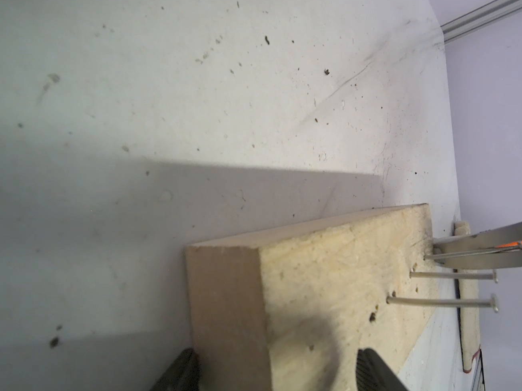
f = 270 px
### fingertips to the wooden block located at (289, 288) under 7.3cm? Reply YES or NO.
YES

